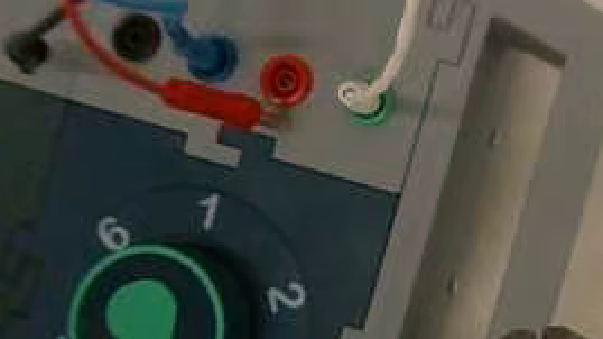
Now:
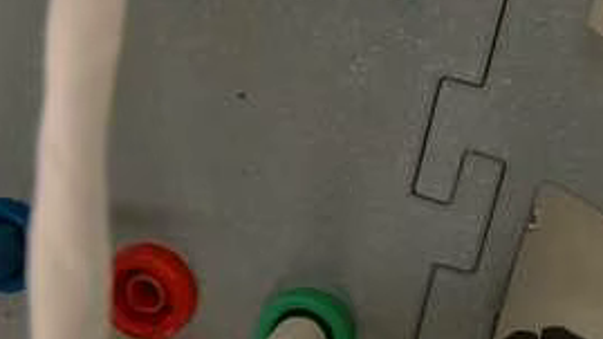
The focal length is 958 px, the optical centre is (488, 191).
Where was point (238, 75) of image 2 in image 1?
out of view
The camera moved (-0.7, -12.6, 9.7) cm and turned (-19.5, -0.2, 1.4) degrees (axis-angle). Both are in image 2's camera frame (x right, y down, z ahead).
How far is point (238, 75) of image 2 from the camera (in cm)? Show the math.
Match in image 1: out of view, so can't triangulate
Estimated depth ~ 12.5 cm
